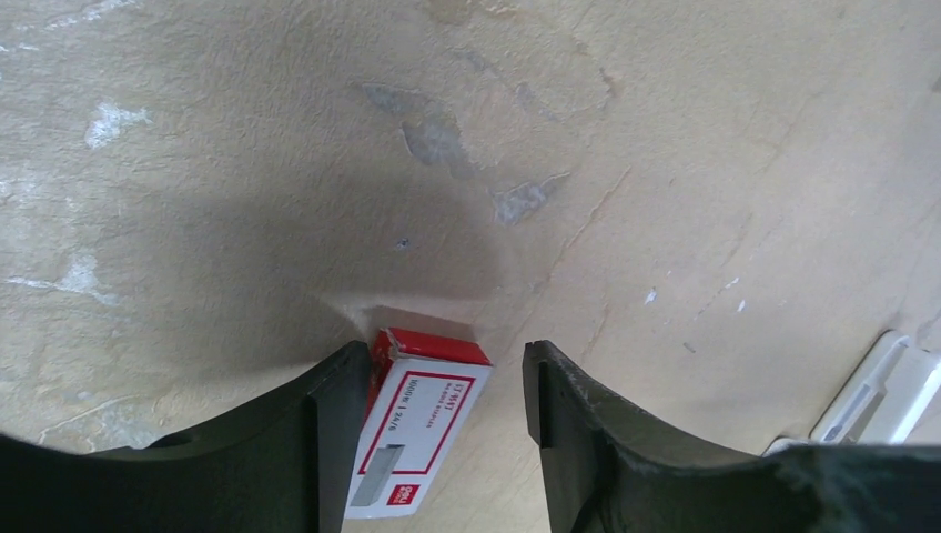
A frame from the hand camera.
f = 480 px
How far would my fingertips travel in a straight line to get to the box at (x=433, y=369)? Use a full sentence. The distance from the fingertips to the box at (x=433, y=369) is 0.9 centimetres.
